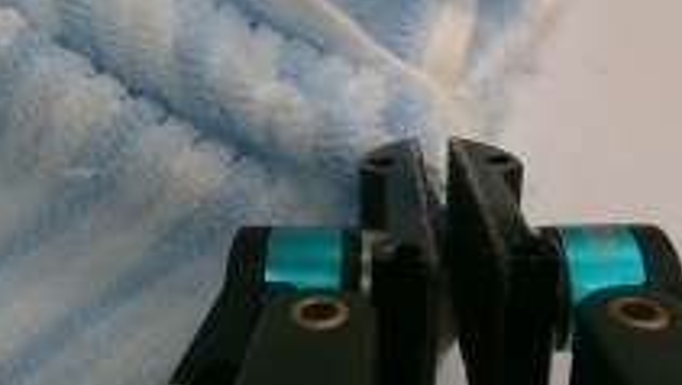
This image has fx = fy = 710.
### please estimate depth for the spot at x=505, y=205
The camera is 84 millimetres from the spot at x=505, y=205.

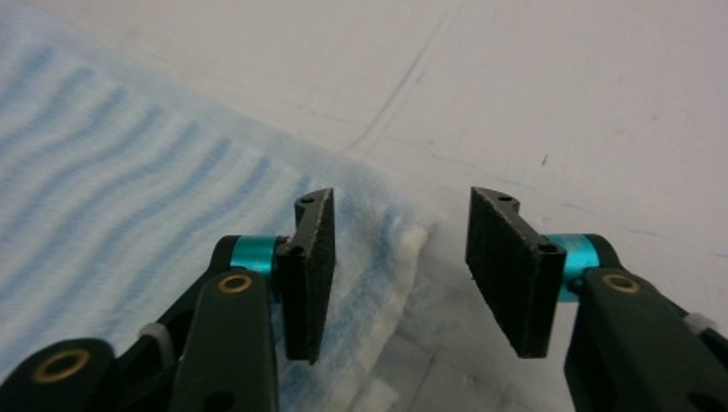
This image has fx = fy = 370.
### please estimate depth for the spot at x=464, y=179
The camera is 123 millimetres from the spot at x=464, y=179.

